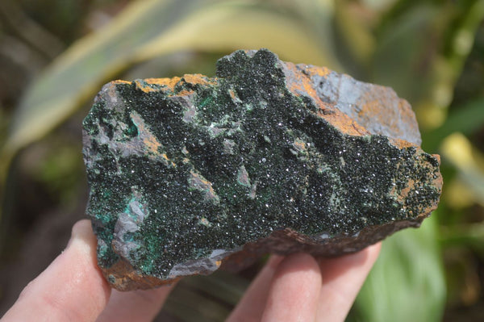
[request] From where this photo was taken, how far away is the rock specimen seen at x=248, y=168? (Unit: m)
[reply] 0.202 m.
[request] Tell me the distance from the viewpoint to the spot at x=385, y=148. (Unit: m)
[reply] 0.203 m.
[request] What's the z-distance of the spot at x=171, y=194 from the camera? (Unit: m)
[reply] 0.202 m.
